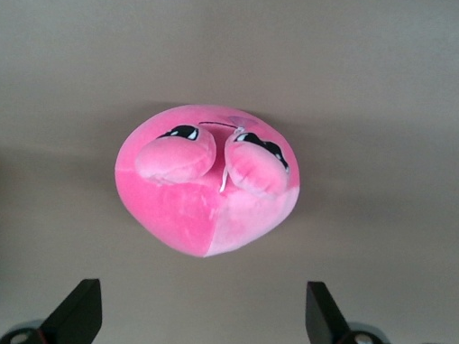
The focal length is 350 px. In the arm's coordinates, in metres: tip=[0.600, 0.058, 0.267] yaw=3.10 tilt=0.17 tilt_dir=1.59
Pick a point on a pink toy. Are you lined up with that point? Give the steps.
Pink toy: at (188, 197)
Spot straight below the gripper: (213, 193)
Offset right in the image ≈ -0.021 m
Offset up in the image ≈ -0.005 m
Image right, in the arm's axes = (cos(yaw), sin(yaw)) = (cos(3.10), sin(3.10)) = (-0.999, 0.042)
Image up, in the arm's axes = (-sin(yaw), cos(yaw)) = (-0.042, -0.999)
Move = offset right × image right + offset up × image up = -0.021 × (-0.999, 0.042) + (-0.005) × (-0.042, -0.999) = (0.021, 0.004) m
New position = tip + move = (0.600, 0.058) + (0.021, 0.004) = (0.621, 0.062) m
Length of the move = √(0.021² + 0.004²) = 0.021 m
Lined up (within 0.02 m)? 0.021 ≥ 0.02, so no
